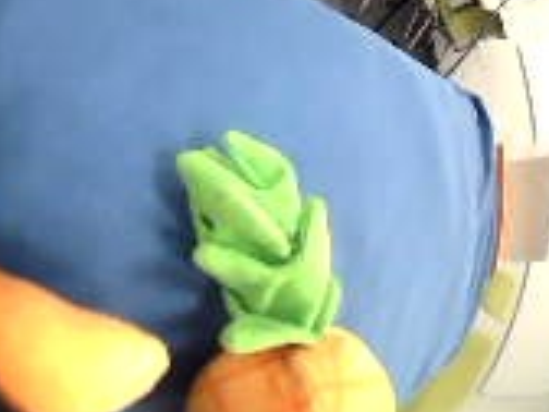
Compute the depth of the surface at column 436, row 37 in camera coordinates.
1988 millimetres
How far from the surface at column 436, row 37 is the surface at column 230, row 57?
3099 millimetres
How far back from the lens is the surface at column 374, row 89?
147 millimetres
